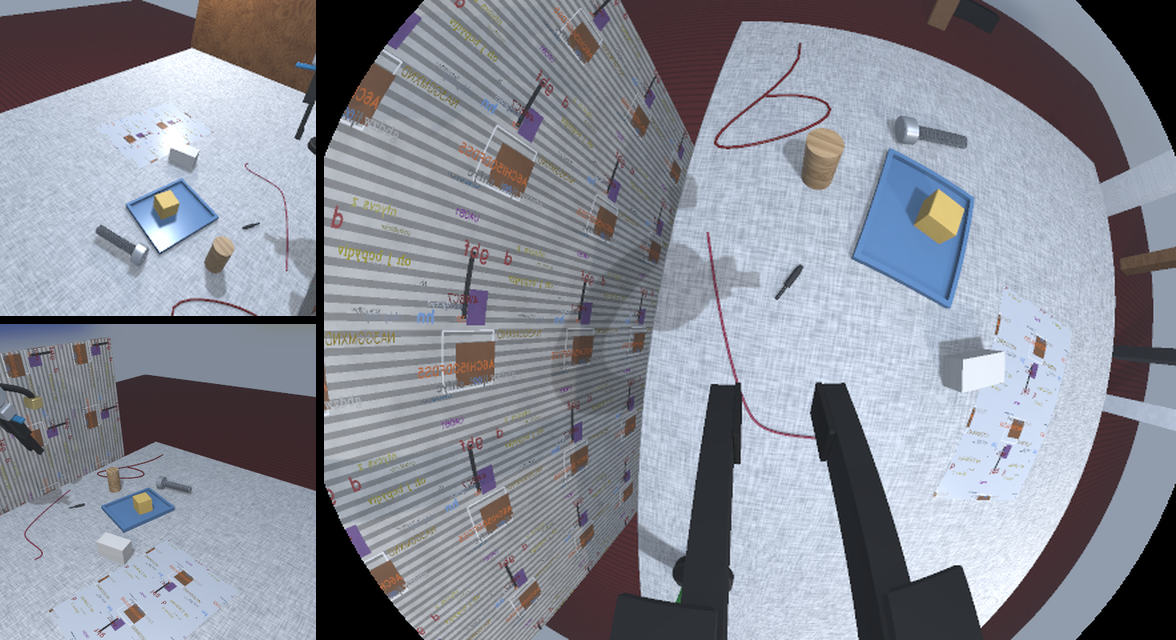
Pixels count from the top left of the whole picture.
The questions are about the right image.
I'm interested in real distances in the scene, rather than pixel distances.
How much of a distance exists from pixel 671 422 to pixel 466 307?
298 mm

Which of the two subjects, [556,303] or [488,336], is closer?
[488,336]

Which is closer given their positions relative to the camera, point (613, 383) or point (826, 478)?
point (826, 478)

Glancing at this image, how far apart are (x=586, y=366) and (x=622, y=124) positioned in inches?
19.52

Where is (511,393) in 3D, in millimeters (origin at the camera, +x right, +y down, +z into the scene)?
(-356, 110, 307)

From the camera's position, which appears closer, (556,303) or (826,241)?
(826,241)

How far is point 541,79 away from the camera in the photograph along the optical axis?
0.21 m

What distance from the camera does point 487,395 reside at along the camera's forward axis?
0.852 ft

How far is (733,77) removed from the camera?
12.01 inches

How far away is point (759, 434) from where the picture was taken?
296 mm

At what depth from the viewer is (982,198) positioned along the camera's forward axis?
0.27 meters

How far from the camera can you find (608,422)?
615 mm

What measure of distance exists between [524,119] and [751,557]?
2.187 ft

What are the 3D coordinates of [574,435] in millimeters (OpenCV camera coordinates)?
(-364, 240, 473)

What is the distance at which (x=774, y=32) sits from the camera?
301 millimetres

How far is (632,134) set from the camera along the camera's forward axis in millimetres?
480

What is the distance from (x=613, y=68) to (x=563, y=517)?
0.91 m
